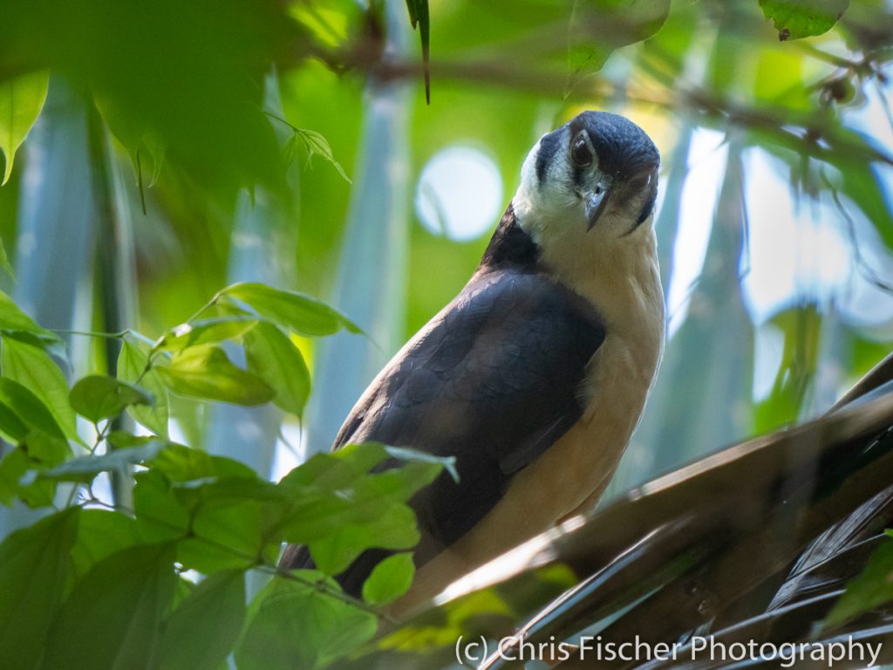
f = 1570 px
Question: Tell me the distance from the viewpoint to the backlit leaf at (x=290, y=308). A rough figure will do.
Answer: I'd estimate 24in.

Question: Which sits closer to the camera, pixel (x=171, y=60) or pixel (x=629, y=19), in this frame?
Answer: I'd say pixel (x=171, y=60).

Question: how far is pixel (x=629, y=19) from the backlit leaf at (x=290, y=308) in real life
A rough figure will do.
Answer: I get 7in.

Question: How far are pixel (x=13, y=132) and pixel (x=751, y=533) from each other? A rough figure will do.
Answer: approx 12in

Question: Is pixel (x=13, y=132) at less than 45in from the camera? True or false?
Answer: true

